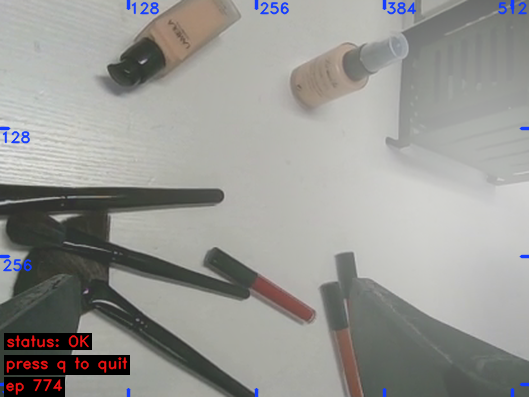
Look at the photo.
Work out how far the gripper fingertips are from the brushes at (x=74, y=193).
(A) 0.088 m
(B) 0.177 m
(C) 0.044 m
(B) 0.177 m
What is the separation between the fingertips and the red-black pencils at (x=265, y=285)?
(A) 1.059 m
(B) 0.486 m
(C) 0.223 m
(C) 0.223 m
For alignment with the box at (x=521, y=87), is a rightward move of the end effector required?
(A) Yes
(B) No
(A) Yes
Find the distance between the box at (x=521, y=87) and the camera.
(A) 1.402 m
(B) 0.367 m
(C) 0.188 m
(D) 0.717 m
(B) 0.367 m
